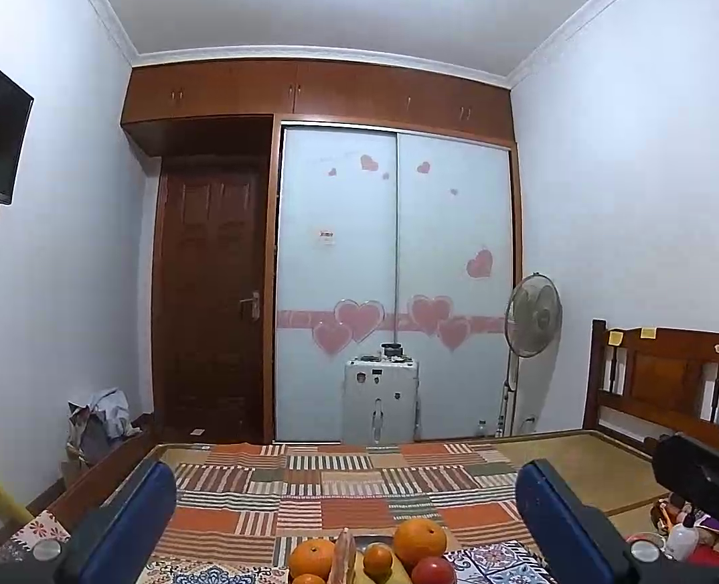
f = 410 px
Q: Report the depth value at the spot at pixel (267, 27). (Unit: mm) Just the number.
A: 2065
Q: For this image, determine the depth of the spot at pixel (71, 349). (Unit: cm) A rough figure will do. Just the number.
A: 171
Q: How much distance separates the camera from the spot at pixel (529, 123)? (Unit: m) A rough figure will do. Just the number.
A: 2.34
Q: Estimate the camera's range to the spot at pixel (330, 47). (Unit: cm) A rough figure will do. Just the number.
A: 232
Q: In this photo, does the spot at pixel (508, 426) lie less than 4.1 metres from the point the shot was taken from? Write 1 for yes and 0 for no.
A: 1
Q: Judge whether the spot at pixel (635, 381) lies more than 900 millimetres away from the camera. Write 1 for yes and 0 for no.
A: 1
